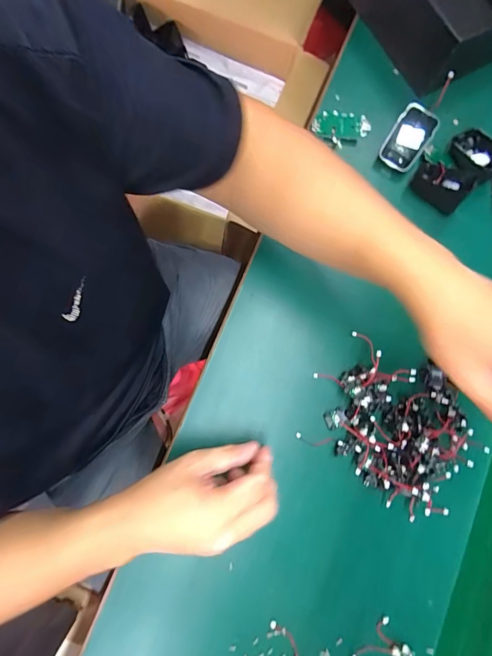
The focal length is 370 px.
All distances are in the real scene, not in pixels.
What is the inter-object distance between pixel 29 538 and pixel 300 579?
0.908ft

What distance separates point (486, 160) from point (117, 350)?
1.677 feet

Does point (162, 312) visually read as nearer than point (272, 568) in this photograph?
No

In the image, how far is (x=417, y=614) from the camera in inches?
15.49

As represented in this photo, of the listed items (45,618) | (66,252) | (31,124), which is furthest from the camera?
(45,618)

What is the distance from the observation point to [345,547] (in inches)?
16.10

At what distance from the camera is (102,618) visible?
39.0 cm

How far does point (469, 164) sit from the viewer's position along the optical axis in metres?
0.461

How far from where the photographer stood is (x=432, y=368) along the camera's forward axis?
1.370 feet

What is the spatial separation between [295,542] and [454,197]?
0.449 meters

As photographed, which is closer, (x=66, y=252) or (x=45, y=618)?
(x=66, y=252)

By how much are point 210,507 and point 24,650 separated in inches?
37.95

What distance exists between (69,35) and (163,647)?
0.527 metres

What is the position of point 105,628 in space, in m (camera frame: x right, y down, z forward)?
(-0.151, 0.322, 0.389)

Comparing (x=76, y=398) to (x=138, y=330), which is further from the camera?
(x=138, y=330)

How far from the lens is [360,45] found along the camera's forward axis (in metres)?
0.510

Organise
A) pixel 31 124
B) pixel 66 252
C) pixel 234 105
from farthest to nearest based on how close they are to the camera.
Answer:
1. pixel 234 105
2. pixel 66 252
3. pixel 31 124

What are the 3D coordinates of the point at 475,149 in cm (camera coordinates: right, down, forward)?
(29.6, -23.1, 48.1)

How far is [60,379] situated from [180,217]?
0.367 metres

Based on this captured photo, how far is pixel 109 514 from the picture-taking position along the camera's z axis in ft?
1.027

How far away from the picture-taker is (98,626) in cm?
38.8

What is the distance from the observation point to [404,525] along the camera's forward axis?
0.410 meters

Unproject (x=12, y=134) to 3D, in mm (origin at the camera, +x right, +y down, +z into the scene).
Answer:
(-122, -101, 192)
